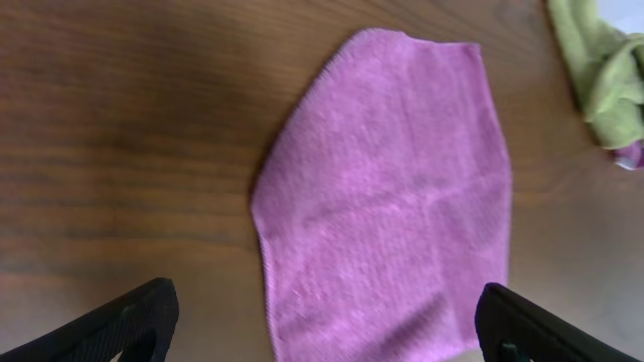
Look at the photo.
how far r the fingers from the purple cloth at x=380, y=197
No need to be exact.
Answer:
Distance is 7 in.
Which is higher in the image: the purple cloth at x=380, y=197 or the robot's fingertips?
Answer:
In the image, the purple cloth at x=380, y=197 appears higher than the robot's fingertips.
